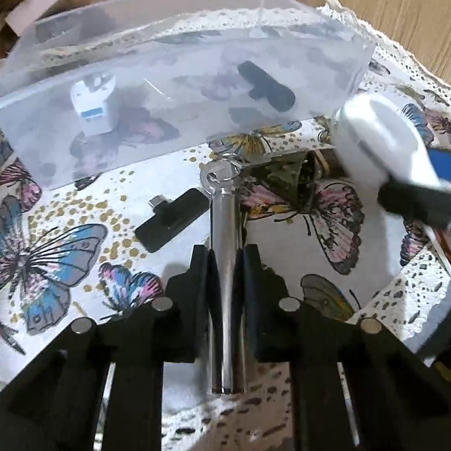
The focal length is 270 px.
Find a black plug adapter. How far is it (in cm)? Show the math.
Position in the image: (171, 219)
Edges: (137, 239), (199, 189)
Size in pixels = sqrt((199 - 137)^2 + (239 - 189)^2) = 80 px
True size ≈ 4.5 cm
Depth = focal length * true size / size in pixels = 270 * 4.5 / 80 = 15.2 cm
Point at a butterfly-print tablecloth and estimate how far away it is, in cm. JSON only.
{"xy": [27, 253], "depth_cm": 11.9}
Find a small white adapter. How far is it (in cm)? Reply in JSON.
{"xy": [93, 108], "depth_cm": 11.9}
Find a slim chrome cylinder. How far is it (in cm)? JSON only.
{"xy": [225, 236], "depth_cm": 12.2}
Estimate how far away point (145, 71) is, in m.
0.117
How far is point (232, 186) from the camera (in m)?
0.141
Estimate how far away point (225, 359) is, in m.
0.092
